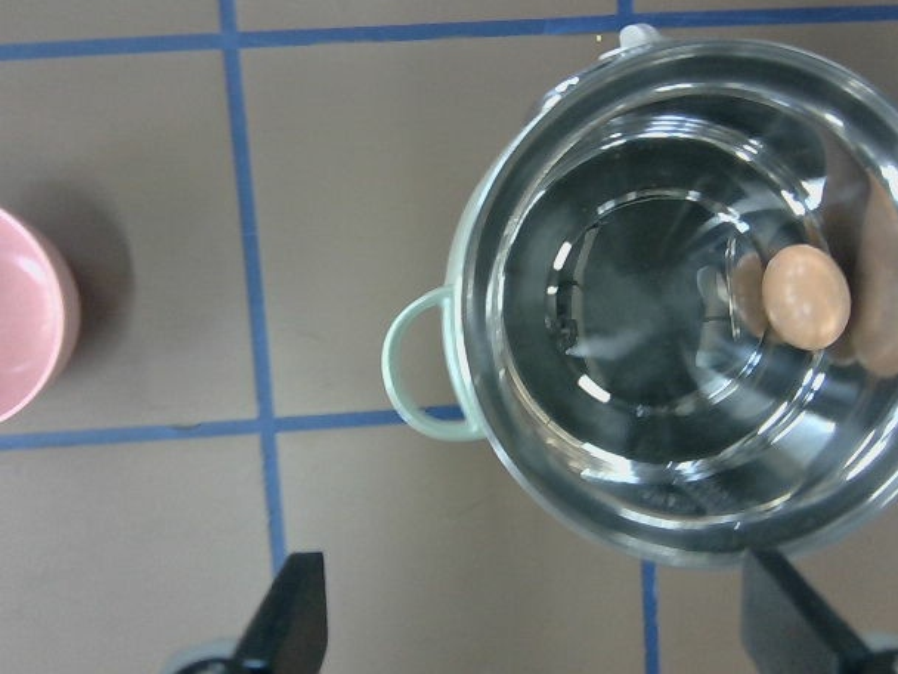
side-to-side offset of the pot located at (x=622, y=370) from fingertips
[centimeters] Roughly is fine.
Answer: right: 7 centimeters
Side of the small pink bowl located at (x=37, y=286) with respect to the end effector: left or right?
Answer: left
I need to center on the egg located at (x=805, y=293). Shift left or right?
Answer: right
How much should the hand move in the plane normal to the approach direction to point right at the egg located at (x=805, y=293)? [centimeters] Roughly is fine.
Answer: right: 17 centimeters and up: 5 centimeters
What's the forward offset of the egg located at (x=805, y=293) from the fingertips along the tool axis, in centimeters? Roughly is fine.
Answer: 21 centimeters
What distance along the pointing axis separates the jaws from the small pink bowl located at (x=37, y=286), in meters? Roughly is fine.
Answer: 0.26 meters
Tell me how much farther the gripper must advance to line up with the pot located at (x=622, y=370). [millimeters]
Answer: 249 millimeters
